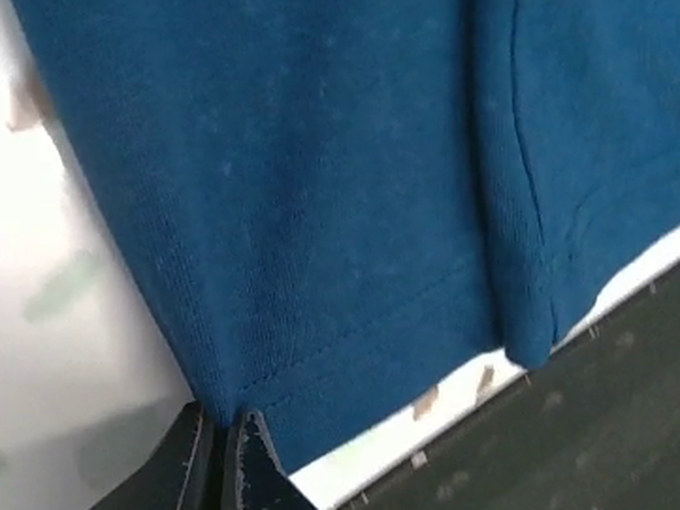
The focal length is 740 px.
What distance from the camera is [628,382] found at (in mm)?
229

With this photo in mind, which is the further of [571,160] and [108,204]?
[571,160]

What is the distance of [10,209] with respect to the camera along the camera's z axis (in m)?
0.116

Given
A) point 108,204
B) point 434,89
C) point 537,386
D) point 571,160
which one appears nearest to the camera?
point 108,204

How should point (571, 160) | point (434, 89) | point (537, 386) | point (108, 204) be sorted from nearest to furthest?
point (108, 204) < point (434, 89) < point (571, 160) < point (537, 386)

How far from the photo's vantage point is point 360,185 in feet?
0.496

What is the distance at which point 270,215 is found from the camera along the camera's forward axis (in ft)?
0.463

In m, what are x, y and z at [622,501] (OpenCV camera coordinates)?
(0.092, 0.081, 0.244)

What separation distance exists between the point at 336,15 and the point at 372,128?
0.076 ft

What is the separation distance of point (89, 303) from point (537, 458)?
14.2 cm

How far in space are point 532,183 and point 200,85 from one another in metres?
0.082

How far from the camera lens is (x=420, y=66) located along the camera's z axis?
151 mm

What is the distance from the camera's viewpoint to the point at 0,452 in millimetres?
125

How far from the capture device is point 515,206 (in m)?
0.169

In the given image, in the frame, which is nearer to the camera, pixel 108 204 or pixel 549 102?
pixel 108 204

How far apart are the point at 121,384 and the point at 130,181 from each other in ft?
0.131

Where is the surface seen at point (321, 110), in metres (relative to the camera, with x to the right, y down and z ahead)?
(-0.004, -0.027, 0.141)

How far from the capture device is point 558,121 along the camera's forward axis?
0.173 metres

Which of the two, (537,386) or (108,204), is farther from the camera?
(537,386)

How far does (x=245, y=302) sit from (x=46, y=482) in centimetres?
5.1

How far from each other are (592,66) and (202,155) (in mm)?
96

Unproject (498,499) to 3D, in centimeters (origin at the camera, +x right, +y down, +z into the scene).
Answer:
(4.4, 6.9, 20.9)

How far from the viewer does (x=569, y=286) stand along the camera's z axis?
192 millimetres
